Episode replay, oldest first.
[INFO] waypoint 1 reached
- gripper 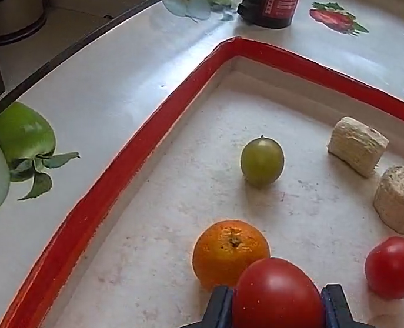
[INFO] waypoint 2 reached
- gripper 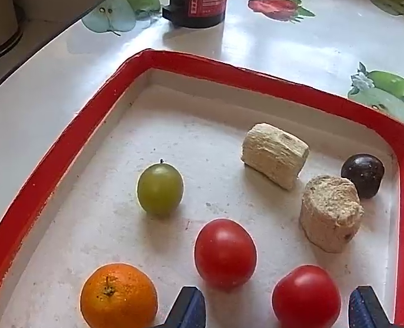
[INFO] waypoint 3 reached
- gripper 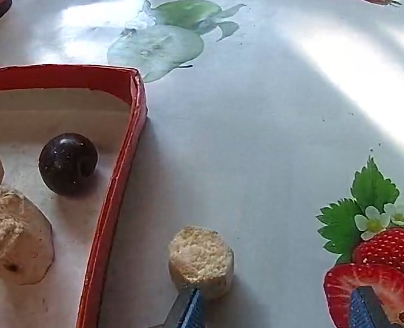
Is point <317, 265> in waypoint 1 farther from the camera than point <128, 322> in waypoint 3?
yep

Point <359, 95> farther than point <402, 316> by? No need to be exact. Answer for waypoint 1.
~4 inches

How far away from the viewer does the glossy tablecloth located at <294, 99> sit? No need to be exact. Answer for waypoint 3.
~7 inches

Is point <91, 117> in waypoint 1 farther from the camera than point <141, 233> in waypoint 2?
yep

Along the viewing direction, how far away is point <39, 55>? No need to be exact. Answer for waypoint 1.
~62 inches

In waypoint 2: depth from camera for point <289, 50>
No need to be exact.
~13 inches

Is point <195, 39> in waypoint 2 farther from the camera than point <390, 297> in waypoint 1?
yep

